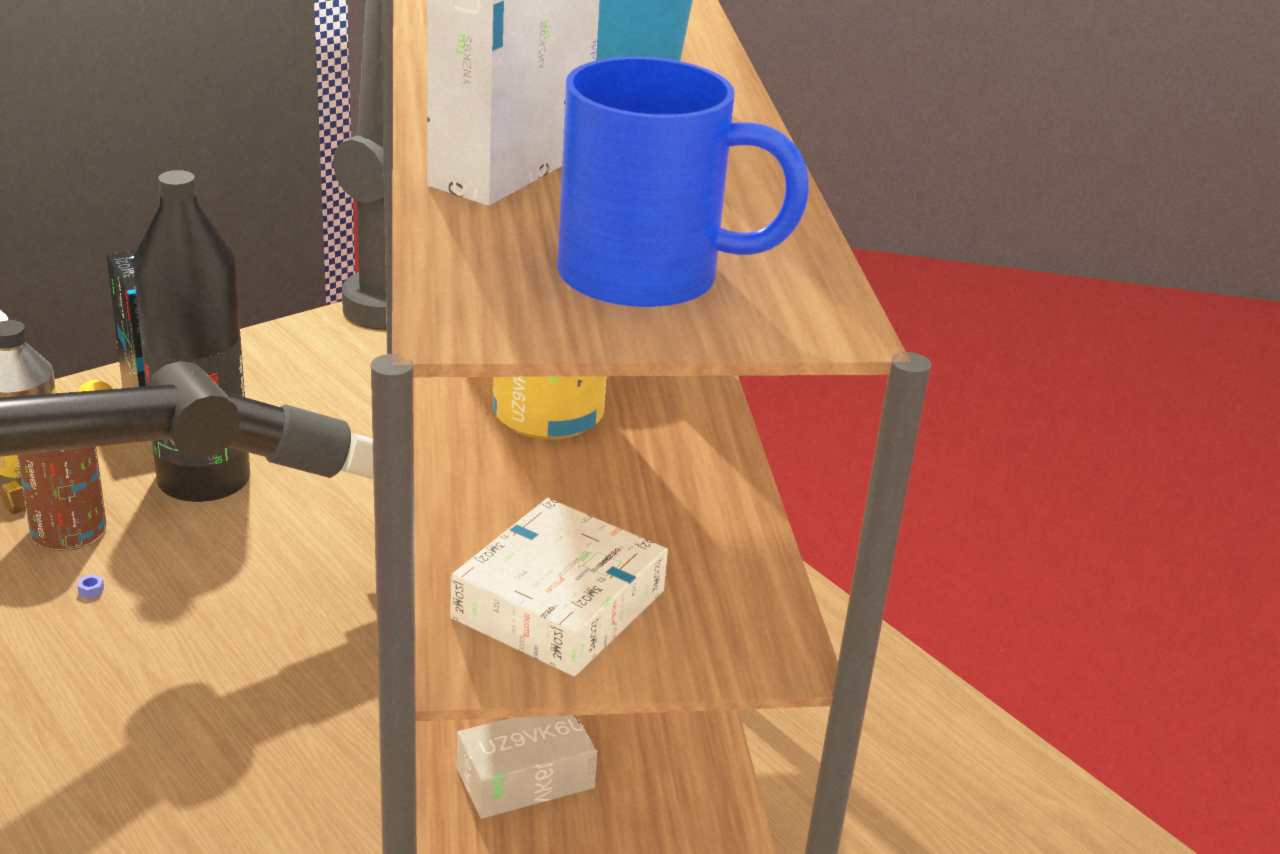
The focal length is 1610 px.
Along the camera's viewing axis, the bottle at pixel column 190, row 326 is 4.6 ft out.
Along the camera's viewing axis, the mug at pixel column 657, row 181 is 2.2 ft out.
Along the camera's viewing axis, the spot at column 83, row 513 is 4.7 ft out.
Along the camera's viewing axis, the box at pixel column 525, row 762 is 3.1 ft out.
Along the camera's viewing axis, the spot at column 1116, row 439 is 10.9 ft out.
